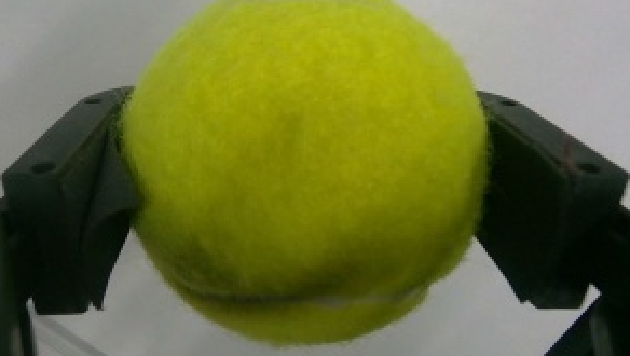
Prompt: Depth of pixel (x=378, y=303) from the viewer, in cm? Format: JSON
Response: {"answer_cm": 6.9}

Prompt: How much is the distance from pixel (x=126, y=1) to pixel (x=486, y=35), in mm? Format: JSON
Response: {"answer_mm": 136}

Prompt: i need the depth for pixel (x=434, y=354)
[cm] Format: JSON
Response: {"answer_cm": 21.7}

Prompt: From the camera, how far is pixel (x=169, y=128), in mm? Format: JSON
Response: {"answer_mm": 61}

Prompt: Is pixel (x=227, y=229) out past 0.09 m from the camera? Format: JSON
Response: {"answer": false}

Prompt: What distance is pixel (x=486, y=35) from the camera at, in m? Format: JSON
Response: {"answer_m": 0.188}

